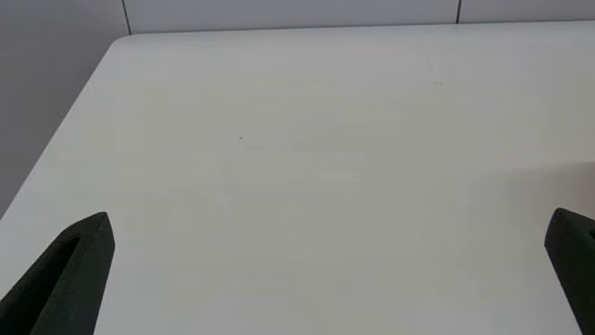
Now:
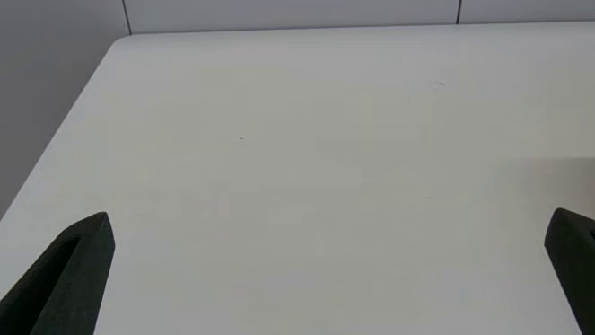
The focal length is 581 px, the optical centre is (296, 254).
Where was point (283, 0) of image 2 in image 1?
[282, 0]
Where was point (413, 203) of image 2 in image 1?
[411, 204]
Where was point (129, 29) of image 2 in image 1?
[129, 28]
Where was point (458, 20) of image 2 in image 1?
[457, 20]
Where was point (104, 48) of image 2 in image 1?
[103, 47]
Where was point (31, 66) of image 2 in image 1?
[31, 66]
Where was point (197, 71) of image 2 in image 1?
[196, 71]
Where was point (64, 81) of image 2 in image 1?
[63, 81]
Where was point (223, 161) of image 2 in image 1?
[222, 162]
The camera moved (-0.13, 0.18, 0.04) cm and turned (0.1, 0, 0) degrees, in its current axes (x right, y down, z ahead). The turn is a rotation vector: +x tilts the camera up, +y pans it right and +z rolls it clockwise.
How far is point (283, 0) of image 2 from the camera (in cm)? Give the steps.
Match in image 1: (282, 0)
Lens distortion: small
Corrected for the turn = (282, 0) rotated by (-0.1, 0, 0) degrees = (282, 1)
Disparity in x = 282 − 283 = -1 px, too small to triangulate
Depth ≈ 67.4 cm
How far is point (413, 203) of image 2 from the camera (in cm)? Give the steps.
Match in image 1: (411, 204)
Lens distortion: small
Corrected for the turn = (411, 204) rotated by (-0.1, 0, 0) degrees = (411, 205)
Disparity in x = 411 − 413 = -2 px, too small to triangulate
Depth ≈ 44.6 cm
